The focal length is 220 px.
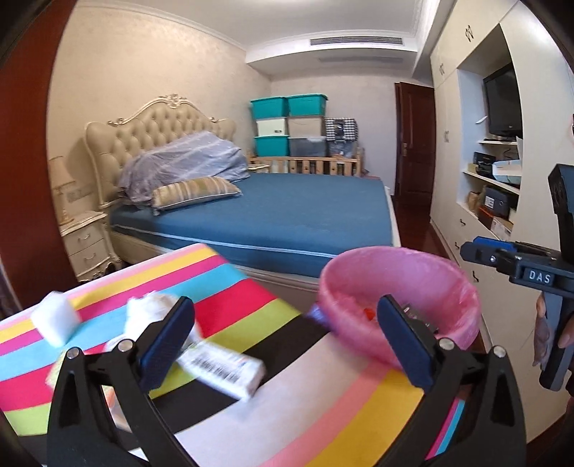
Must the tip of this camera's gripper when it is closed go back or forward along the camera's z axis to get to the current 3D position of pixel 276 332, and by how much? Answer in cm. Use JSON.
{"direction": "forward", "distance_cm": 10.4}

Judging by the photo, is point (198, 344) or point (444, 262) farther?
point (444, 262)

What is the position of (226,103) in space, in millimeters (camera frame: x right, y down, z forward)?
(-844, -1887, 2652)

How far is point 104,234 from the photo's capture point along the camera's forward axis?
1200 millimetres

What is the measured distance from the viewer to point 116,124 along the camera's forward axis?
128.5 cm

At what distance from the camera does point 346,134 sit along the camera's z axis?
275.4cm

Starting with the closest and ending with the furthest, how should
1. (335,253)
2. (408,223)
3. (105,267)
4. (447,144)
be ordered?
1. (335,253)
2. (105,267)
3. (447,144)
4. (408,223)

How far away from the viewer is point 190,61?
1.87 m

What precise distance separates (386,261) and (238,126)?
127.16 inches

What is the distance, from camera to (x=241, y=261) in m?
0.93

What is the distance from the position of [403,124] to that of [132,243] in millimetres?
3816

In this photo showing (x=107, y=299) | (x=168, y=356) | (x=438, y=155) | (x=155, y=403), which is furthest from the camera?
(x=438, y=155)

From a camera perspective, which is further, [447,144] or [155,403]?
[447,144]

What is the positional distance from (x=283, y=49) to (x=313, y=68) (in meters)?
0.81

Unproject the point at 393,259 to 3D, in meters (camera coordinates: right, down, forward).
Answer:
(0.193, 0.040, 0.369)

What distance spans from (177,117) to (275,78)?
8.692 feet

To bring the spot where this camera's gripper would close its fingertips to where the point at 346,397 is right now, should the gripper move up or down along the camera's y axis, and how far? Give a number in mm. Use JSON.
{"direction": "down", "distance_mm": 107}

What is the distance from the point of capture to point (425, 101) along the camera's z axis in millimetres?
2544

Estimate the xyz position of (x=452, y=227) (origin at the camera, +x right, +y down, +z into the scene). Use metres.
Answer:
(1.509, -0.087, 1.608)

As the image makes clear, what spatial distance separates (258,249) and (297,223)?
0.612 feet

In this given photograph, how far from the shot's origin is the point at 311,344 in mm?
216

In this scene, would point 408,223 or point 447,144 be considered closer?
point 447,144

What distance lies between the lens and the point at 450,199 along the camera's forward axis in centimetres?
169.0

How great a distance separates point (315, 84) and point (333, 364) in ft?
14.04

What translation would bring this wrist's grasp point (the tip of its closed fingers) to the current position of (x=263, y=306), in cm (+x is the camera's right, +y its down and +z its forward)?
(-2.9, 5.5, 14.4)

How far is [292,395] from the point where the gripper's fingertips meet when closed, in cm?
11.0

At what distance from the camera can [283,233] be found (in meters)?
0.84
